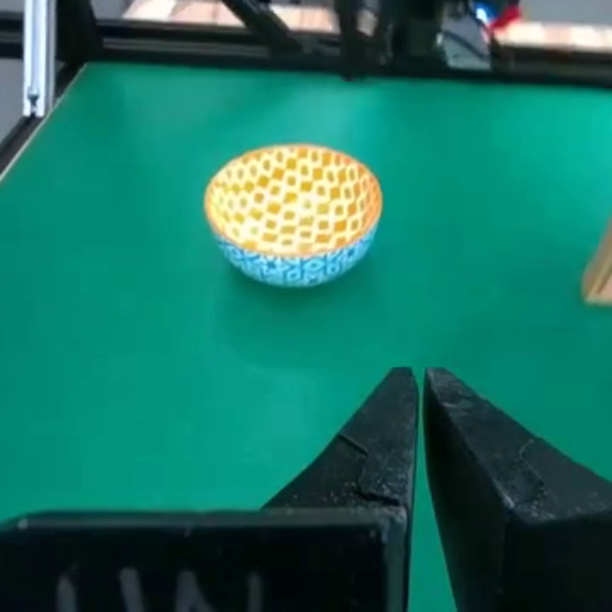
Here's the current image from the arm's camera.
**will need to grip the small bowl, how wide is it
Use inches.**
4.5

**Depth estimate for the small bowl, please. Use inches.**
16.9

